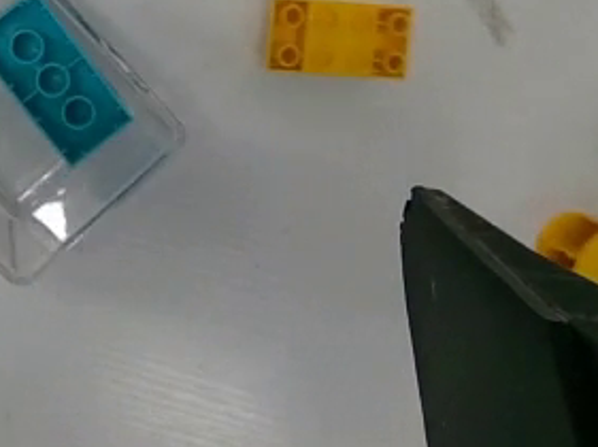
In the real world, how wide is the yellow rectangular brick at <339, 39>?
3.1 centimetres

